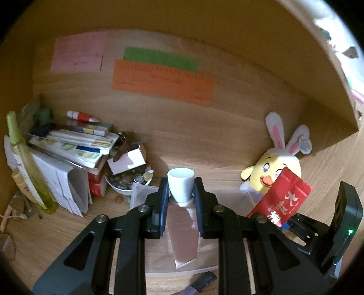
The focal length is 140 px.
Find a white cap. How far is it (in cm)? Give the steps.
Pixel: (181, 186)
Edges: (168, 185), (193, 185)
Apparent span = 193 - 168 = 25 px
True span ~ 1.9 cm
Depth = focal length * true span / apparent span = 140 * 1.9 / 25 = 10.6 cm
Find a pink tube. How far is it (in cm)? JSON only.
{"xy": [183, 229], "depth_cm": 10.9}
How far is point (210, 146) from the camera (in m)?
0.350
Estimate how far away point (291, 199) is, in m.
0.130
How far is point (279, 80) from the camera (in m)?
0.263
